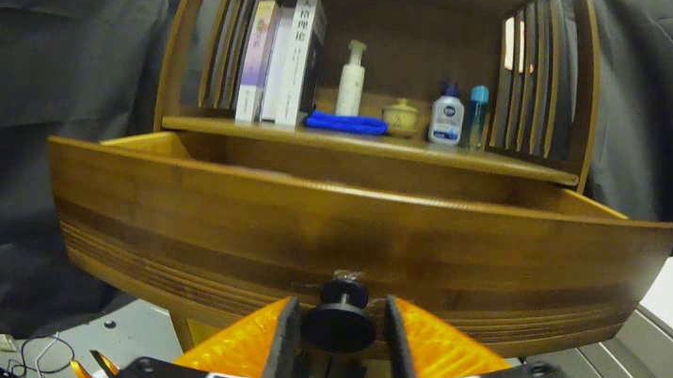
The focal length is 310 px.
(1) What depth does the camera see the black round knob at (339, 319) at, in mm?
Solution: approx. 138 mm
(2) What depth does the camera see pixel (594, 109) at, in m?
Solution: approx. 0.273 m
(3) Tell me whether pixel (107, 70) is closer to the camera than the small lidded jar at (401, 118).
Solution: nope
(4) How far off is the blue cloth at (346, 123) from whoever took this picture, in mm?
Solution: approx. 490 mm
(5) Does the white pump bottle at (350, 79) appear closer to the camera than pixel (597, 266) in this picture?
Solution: nope
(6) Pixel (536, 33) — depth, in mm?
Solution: approx. 384 mm
